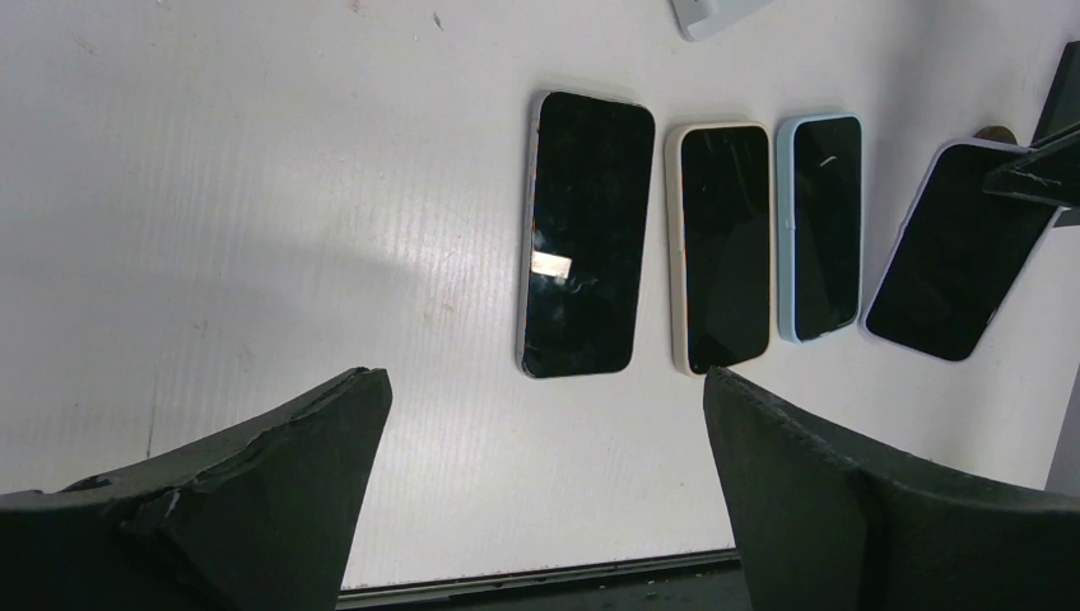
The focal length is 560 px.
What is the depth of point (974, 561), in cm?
5.5
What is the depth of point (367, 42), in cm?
23.0
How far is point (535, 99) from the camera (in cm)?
27.0
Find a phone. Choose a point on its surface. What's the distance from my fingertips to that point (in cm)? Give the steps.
Where the fingertips would meet: at (542, 379), depth ≈ 14.9 cm
Phone: at (594, 134), depth ≈ 28.0 cm
Ahead = object depth - fingertip depth = 28.0 - 14.9 = 13.1 cm
Right of the fingertips ≈ 2.5 cm
Down from the fingertips ≈ -10.8 cm
Distance = sqrt(ahead^2 + right^2 + down^2) = sqrt(13.1^2 + 2.5^2 + (-10.8)^2) = 17.2 cm
